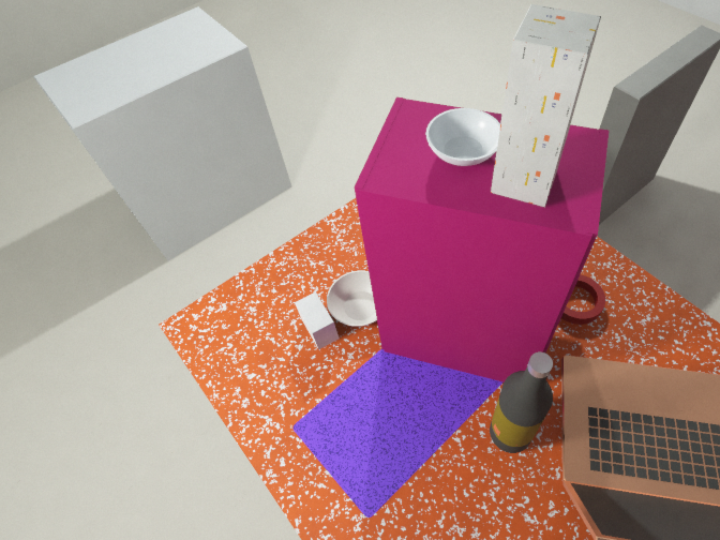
point (470, 371) depth estimate = 0.960 metres
the box at (541, 100) camera range = 0.482 metres
depth order point (256, 134) vs the bowl at (463, 136) - farther = point (256, 134)
distance from the bowl at (463, 136) to point (250, 482) = 1.558 metres
